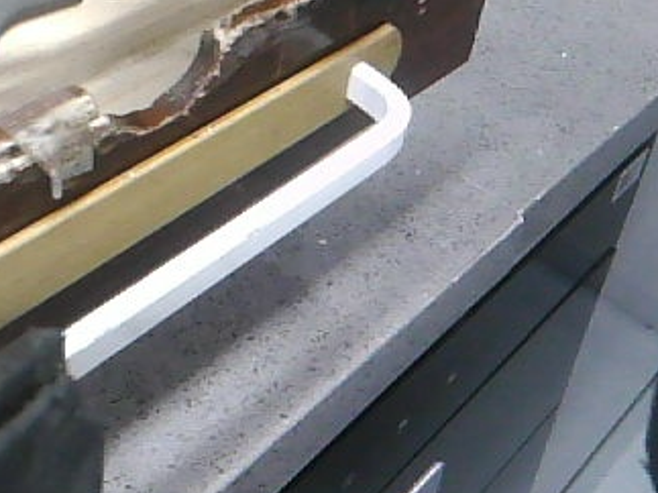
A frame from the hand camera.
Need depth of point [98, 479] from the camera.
roughly 0.109 metres
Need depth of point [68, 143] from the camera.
roughly 0.243 metres
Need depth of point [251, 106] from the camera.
roughly 0.289 metres
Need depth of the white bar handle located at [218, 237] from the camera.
roughly 0.266 metres
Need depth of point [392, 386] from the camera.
roughly 0.479 metres
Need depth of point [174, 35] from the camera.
roughly 0.366 metres
